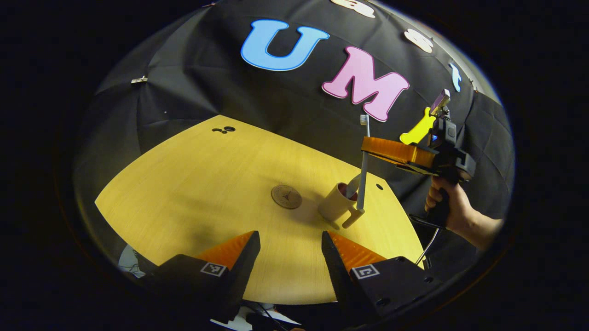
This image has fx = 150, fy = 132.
Can you tell how far pixel (248, 74) is from the camera?
[a] 0.29 m
[b] 0.48 m
[b] 0.48 m
Estimate depth: pixel (210, 259).
[a] 0.08 m
[b] 0.23 m
[c] 0.05 m
[d] 0.14 m
[a] 0.08 m
i need the depth for pixel (287, 263)
[a] 0.24 m
[b] 0.17 m
[a] 0.24 m
Depth-wise, pixel (241, 210) or pixel (218, 219): which comes first?
[a] pixel (218, 219)
[b] pixel (241, 210)
[a] pixel (218, 219)
What depth does the camera see pixel (229, 237) at?
[a] 0.50 m
[b] 1.04 m
[c] 0.24 m
[c] 0.24 m
How distant is pixel (241, 210) from pixel (229, 237)?
[a] 0.30 m
[b] 0.19 m
[c] 0.08 m
[d] 0.13 m
[c] 0.08 m
Looking at this photo, what's the depth of pixel (170, 179)?
[a] 0.09 m
[b] 0.05 m
[c] 0.26 m
[d] 0.15 m
[c] 0.26 m
